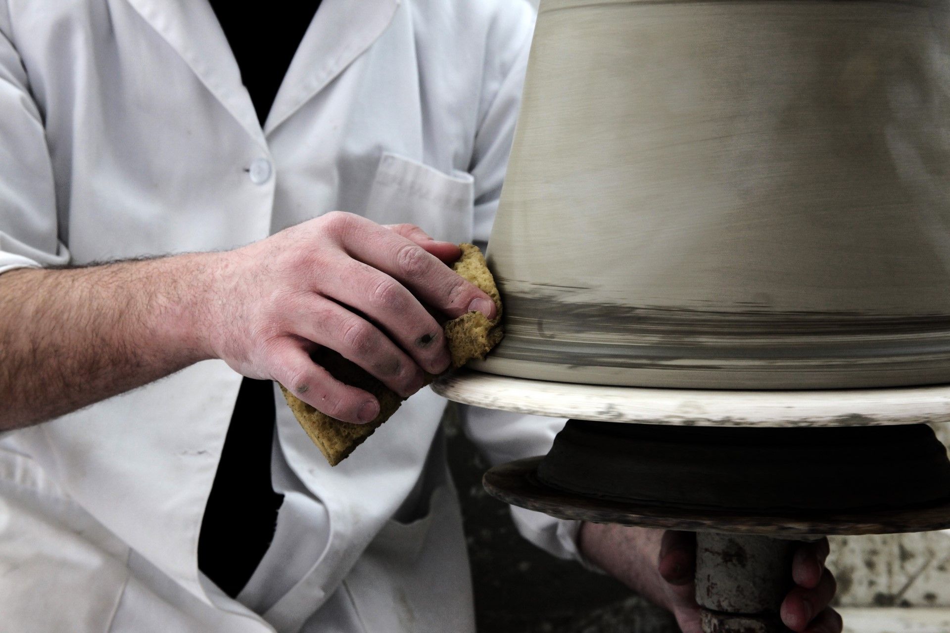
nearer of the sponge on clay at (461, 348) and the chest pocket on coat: The sponge on clay
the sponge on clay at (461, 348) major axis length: 121 mm
